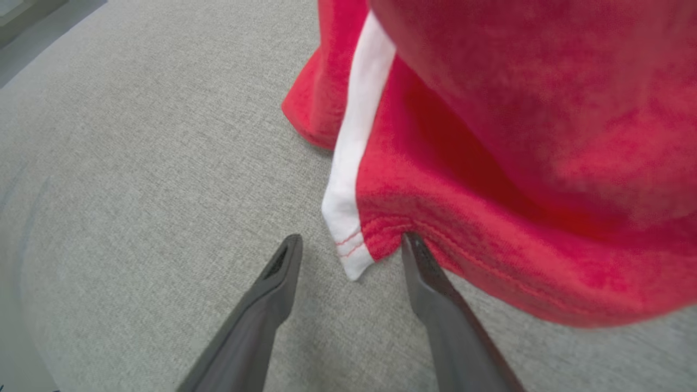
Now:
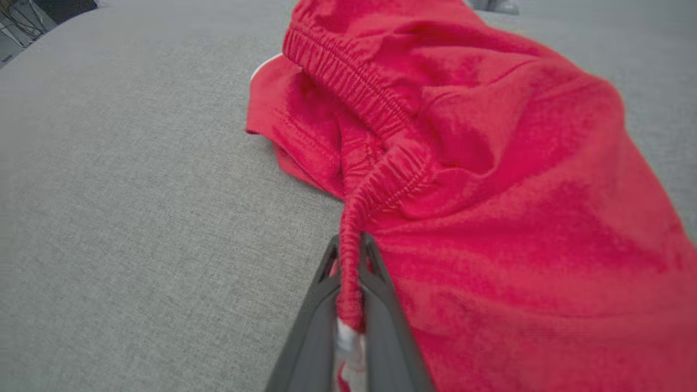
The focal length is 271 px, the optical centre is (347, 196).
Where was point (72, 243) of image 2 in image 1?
[251, 122]
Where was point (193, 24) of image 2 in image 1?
out of view
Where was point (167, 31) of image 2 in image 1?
out of view
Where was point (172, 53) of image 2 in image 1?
out of view
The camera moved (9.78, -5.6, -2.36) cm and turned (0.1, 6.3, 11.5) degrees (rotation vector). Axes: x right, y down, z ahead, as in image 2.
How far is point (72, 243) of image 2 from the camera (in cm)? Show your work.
Same point in image 1: (251, 122)
Lens distortion: too large to triangulate
Depth ≈ 16.2 cm
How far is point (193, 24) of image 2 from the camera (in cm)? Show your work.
Same point in image 1: out of view, so can't triangulate
Depth ≈ 29.0 cm
